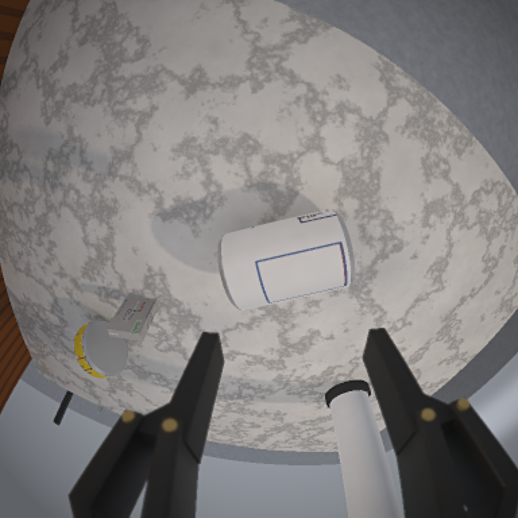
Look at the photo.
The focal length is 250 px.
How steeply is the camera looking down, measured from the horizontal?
60 deg
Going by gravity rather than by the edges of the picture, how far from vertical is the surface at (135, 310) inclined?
0 deg
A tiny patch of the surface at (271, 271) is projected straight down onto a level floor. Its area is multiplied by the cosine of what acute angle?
20 deg
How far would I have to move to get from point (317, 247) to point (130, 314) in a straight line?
233 mm
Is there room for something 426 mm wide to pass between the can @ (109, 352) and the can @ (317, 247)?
No
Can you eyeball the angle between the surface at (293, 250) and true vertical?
50 deg
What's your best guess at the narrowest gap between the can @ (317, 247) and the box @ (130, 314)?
119 mm
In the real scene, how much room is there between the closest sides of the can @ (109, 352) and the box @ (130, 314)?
55 mm
